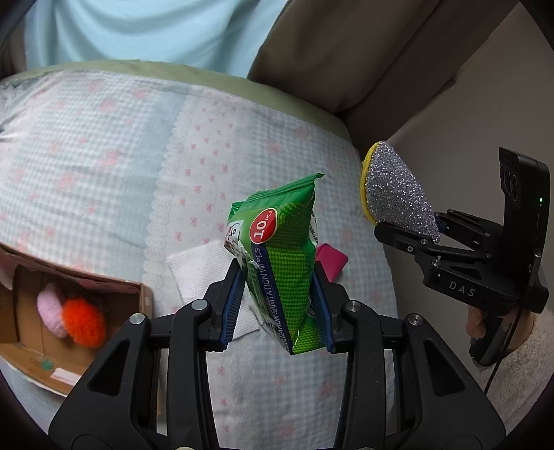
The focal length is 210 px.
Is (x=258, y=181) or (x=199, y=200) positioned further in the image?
(x=258, y=181)

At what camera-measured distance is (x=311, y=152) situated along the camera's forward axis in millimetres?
536

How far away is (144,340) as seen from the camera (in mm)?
55

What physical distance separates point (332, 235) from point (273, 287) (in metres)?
0.38

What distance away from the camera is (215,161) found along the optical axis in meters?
0.40

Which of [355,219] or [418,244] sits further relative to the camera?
[355,219]

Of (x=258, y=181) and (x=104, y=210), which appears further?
(x=258, y=181)

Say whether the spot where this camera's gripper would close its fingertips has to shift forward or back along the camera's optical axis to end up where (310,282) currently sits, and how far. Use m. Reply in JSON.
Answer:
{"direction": "back", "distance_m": 0.030}

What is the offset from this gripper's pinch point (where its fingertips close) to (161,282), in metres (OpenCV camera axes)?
(-0.180, 0.075, 0.152)

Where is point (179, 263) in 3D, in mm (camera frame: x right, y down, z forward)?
(-154, 82, 304)

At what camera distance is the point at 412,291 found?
0.55 m

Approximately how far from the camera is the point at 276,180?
1.482ft

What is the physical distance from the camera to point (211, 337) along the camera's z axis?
65 mm

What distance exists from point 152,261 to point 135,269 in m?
0.03

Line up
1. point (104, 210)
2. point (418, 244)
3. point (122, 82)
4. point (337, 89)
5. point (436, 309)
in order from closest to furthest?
point (418, 244)
point (104, 210)
point (122, 82)
point (436, 309)
point (337, 89)

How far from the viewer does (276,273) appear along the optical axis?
0.09 metres

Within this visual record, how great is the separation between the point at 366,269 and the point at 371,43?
24.19 inches

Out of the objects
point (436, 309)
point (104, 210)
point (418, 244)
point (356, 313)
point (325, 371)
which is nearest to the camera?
point (356, 313)

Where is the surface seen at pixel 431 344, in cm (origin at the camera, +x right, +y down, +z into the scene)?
(5.6, 4.8, 5.1)

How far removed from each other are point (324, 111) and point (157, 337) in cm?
77.3

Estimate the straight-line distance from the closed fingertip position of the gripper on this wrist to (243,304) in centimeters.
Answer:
23.0

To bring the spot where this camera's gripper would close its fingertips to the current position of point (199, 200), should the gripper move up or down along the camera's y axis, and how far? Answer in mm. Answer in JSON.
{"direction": "up", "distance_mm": 54}

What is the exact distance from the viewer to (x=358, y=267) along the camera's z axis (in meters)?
0.45

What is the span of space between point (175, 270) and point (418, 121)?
0.84 metres

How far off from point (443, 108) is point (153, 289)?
91.0 cm

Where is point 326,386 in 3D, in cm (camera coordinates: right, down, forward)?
(9.3, 33.5, 30.0)

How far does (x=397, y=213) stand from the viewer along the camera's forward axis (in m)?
0.16
